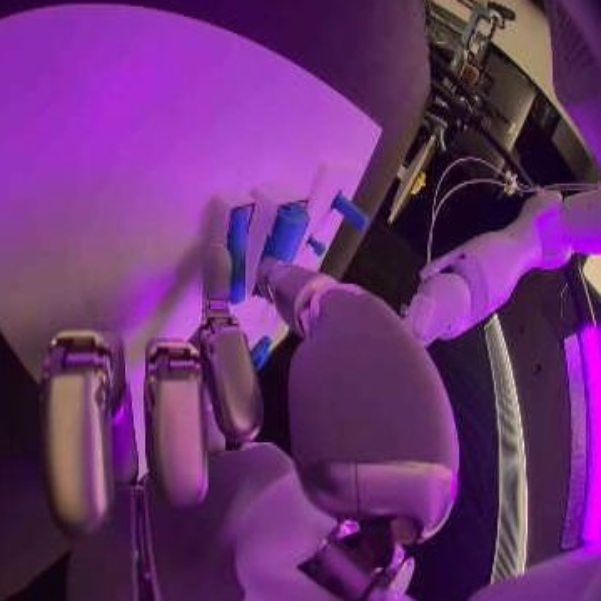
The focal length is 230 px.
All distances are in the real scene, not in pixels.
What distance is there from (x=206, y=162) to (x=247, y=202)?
0.102ft

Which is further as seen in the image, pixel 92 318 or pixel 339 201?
pixel 339 201

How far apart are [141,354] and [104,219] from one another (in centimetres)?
8.6

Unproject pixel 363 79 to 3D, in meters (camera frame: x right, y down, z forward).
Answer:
(0.065, -0.163, 0.171)

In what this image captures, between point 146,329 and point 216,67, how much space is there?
121 mm

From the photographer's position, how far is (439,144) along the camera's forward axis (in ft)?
3.726

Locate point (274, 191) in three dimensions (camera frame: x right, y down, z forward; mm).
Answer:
(-16, -60, 147)

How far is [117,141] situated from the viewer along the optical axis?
0.054 m

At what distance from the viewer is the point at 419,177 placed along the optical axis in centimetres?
157.3

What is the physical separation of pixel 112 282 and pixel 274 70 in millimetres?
118

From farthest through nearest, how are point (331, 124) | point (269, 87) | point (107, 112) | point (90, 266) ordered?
point (331, 124) → point (269, 87) → point (90, 266) → point (107, 112)

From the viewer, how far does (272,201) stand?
0.437ft

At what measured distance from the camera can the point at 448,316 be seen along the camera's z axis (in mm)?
323

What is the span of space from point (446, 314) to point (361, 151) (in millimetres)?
234

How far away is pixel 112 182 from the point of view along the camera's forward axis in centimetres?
6.0

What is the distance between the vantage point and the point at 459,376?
1.491m

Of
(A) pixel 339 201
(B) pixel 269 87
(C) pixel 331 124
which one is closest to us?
(B) pixel 269 87

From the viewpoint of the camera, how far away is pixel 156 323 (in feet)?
0.398

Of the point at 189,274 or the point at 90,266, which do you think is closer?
the point at 90,266

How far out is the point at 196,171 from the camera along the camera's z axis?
92 millimetres

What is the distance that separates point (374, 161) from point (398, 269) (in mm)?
1869

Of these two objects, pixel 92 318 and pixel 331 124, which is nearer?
pixel 92 318

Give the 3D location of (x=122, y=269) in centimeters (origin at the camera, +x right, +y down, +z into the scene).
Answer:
(-8.1, -1.3, 8.2)
